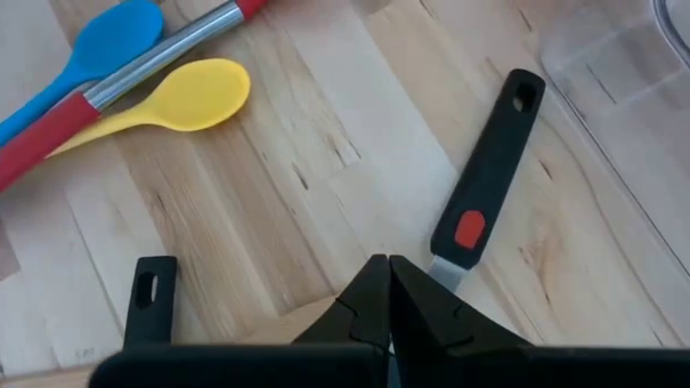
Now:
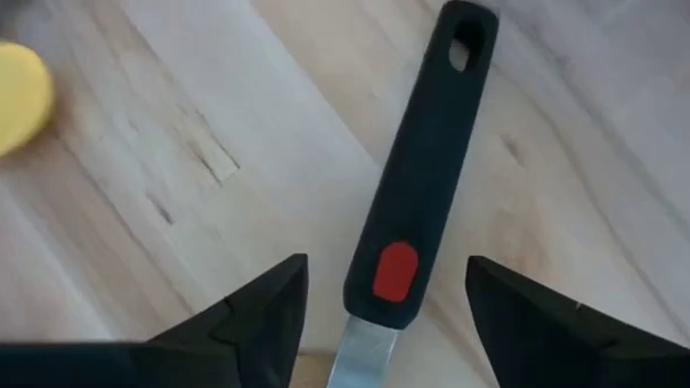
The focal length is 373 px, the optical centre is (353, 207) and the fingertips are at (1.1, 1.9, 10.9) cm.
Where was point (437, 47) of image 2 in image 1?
[505, 96]
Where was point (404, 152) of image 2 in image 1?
[480, 156]
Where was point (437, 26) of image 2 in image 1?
[505, 84]
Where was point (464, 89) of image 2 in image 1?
[521, 123]
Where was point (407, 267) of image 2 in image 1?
[477, 227]
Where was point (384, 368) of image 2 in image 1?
[454, 295]
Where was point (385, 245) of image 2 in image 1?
[465, 211]
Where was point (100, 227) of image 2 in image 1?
[257, 185]
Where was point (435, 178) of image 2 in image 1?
[498, 175]
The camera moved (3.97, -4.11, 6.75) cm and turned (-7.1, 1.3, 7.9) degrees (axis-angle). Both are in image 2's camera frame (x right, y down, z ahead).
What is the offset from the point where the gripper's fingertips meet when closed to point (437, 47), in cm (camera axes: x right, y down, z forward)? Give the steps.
Same point in image 1: (505, 96)
Lens distortion: small
Without the rotation = (505, 96) rotated by (7.1, -1.3, -7.9) degrees = (482, 24)
Disparity in x = 482 − 437 = 45 px
Pixels from centre = 482 − 353 = 129 px
Depth = (focal length × move right − pixels from centre × move ahead) ÷ disparity = (373 × 3.97 − 129 × 6.75) ÷ 45 = (1480.81 − 870.75) ÷ 45 = 610.06 ÷ 45 = 13.6 cm
Right of the camera = (x − centre x) × depth ÷ focal length = (437 − 353) × 13.6 ÷ 373 = 3.1 cm
Down from the camera = (y − centre y) × depth ÷ focal length = (47 − 207) × 13.6 ÷ 373 = -5.8 cm
From the fingertips = (right, down, depth) − fingertips = (3.1, -5.8, 13.6) − (1.1, 1.9, 10.9) = (2.0, -7.7, 2.7) cm
Would closing now pinch that exact spot? no
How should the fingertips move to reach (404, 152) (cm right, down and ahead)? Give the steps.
Same point in image 1: (480, 156)
Lens distortion: small
Without the rotation = (480, 156) rotated by (7.1, -1.3, -7.9) degrees = (462, 92)
Disparity in y = 92 − 152 = -60 px
Pixels from centre = 92 − 207 = -115 px
Depth = (focal length × move down − pixels from centre × move ahead) ÷ disparity = (373 × (-4.11) − (-115) × 6.75) ÷ (-60) = (-1533.03 − (-776.25)) ÷ (-60) = -756.78 ÷ (-60) = 12.6 cm
Right of the camera = (x − centre x) × depth ÷ focal length = (404 − 353) × 12.6 ÷ 373 = 1.7 cm
Down from the camera = (y − centre y) × depth ÷ focal length = (152 − 207) × 12.6 ÷ 373 = -1.9 cm
From the fingertips = (right, down, depth) − fingertips = (1.7, -1.9, 12.6) − (1.1, 1.9, 10.9) = (0.6, -3.8, 1.7) cm
Would closing now pinch that exact spot? no
